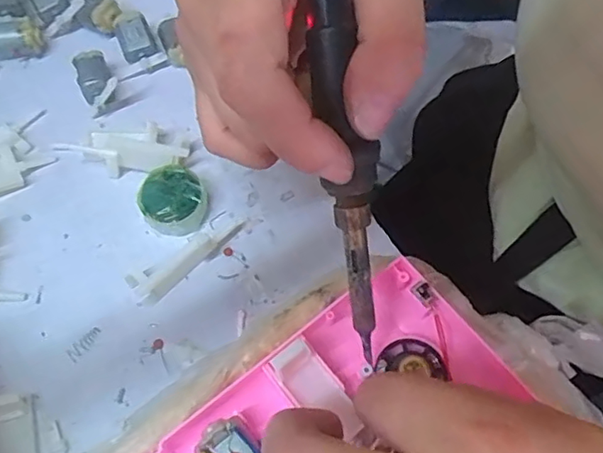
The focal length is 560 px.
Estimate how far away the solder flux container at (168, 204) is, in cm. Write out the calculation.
Edge pixels: (172, 163), (172, 236)
Actual size: about 3.7 cm
Apparent size = 236 - 163 = 73 px
Distance = focal length * actual size / apparent size = 560 * 3.7 / 73 = 28.4 cm
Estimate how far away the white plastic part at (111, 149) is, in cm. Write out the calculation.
Edge pixels: (51, 146), (189, 154)
Actual size: about 7.3 cm
Apparent size = sqrt((189 - 51)^2 + (154 - 146)^2) = 138 px
Distance = focal length * actual size / apparent size = 560 * 7.3 / 138 = 29.6 cm
